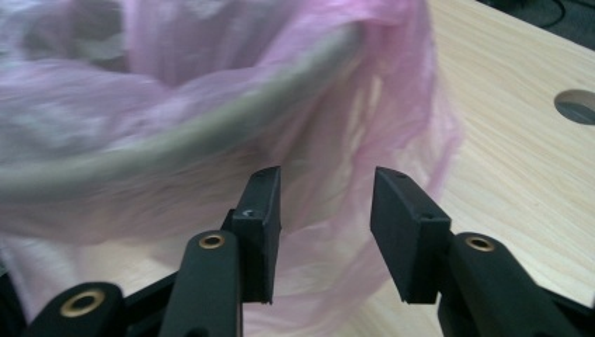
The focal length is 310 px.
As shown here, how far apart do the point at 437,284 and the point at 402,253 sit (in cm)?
1.1

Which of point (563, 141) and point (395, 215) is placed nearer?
point (395, 215)

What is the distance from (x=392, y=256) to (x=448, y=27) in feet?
1.378

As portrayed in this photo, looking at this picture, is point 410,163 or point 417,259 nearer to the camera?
point 417,259

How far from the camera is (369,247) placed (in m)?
0.256

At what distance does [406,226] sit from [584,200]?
0.278m

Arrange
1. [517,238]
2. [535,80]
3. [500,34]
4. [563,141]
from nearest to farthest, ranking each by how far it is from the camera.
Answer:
[517,238], [563,141], [535,80], [500,34]

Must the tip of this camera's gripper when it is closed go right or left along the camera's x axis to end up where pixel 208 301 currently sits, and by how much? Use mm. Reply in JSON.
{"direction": "left", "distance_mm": 24}

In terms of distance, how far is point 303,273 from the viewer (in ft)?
0.824

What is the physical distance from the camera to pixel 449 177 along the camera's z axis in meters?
0.283

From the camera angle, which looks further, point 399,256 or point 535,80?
point 535,80

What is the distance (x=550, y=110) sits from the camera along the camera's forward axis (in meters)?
0.309

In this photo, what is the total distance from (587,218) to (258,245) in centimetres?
30.1

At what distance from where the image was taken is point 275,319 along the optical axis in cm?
23.7

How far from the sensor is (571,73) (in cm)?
33.2

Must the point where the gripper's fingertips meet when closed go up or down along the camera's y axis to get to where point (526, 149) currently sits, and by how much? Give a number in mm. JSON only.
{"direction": "up", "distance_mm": 24}

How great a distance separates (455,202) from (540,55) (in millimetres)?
232

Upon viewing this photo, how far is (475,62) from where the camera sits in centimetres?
36.0

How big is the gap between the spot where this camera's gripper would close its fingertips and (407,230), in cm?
4.1

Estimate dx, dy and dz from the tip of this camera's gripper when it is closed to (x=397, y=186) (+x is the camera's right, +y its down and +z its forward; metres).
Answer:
(0.020, -0.001, -0.024)

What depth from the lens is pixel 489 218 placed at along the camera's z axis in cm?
25.7

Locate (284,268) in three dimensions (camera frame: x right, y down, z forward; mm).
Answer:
(-11, 83, 253)

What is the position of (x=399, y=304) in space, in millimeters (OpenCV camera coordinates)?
(78, 103, 231)

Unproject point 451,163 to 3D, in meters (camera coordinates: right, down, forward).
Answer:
(0.146, -0.005, 0.289)

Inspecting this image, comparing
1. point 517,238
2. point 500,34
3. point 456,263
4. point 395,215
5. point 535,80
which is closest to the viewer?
point 456,263

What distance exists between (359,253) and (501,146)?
0.580ft

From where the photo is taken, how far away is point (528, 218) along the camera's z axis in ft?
0.829
